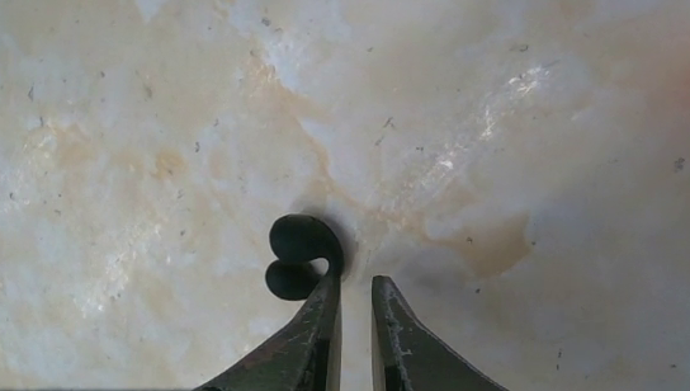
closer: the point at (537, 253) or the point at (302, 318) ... The point at (302, 318).
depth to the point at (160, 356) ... 8 inches.
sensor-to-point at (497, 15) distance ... 5 inches.
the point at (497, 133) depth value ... 5 inches.
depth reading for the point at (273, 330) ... 7 inches.
